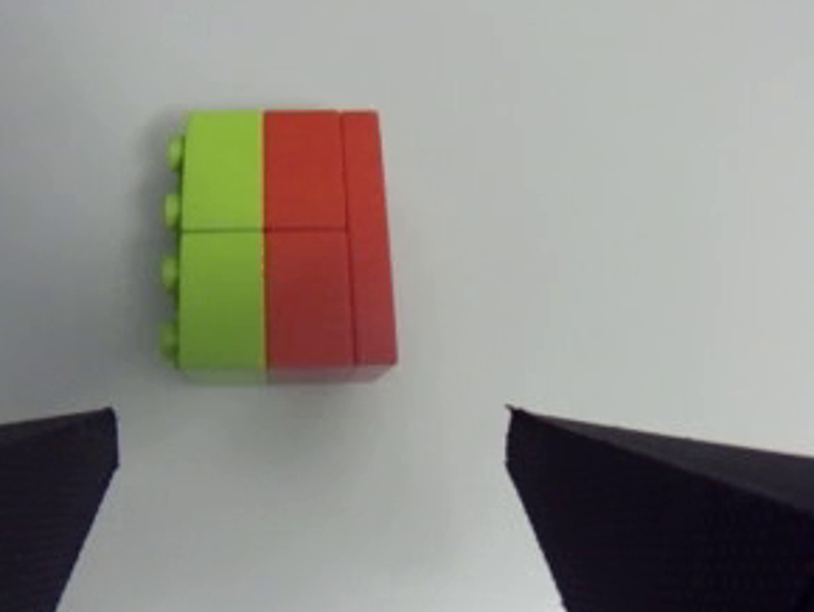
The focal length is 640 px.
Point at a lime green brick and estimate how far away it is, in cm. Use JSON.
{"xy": [217, 153], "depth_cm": 15.0}
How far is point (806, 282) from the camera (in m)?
0.18
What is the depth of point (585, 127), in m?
0.20
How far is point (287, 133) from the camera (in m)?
0.15
